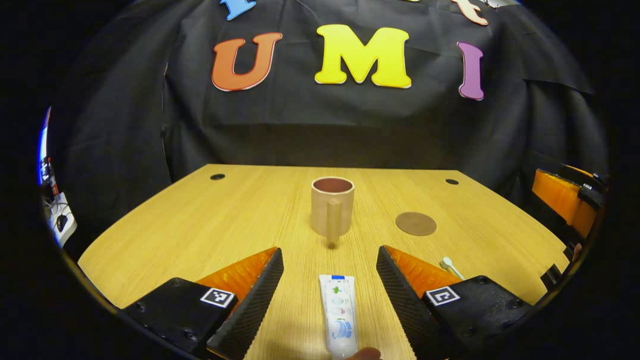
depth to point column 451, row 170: 0.649 m
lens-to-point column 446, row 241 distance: 0.271 m
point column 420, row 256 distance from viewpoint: 0.249 m
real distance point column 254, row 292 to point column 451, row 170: 0.813 m
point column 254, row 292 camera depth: 0.085 m
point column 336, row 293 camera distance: 0.191 m
